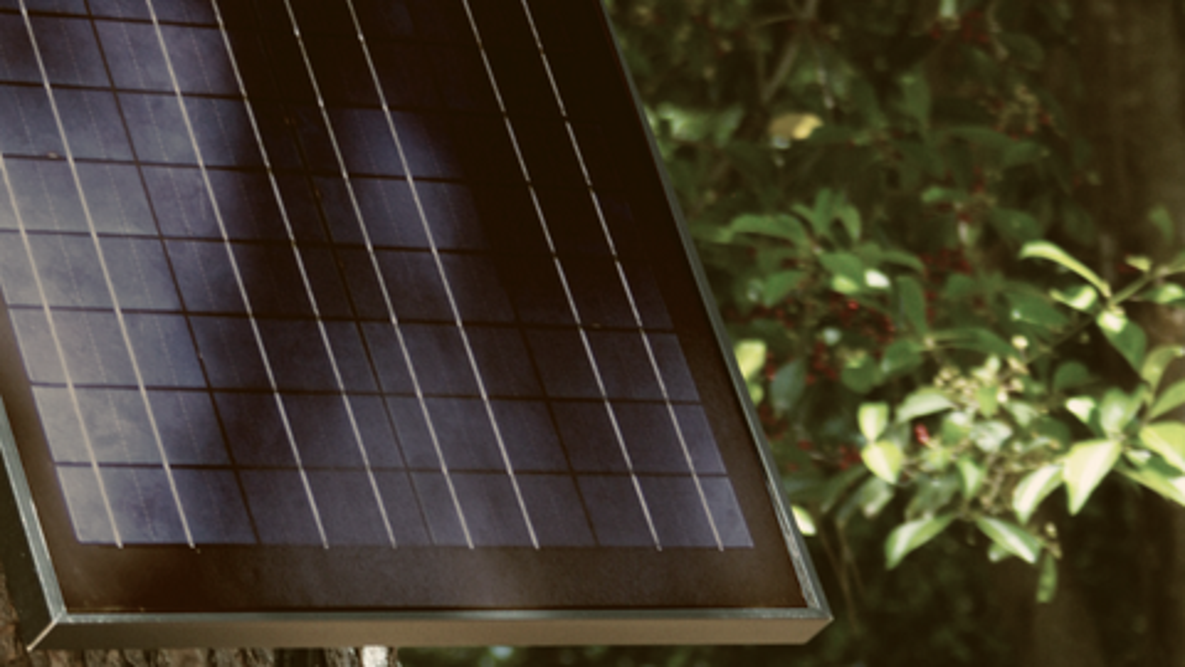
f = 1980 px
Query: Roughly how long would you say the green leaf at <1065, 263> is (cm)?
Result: 5.5 centimeters.
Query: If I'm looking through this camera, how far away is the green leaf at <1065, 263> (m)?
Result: 1.151 meters.
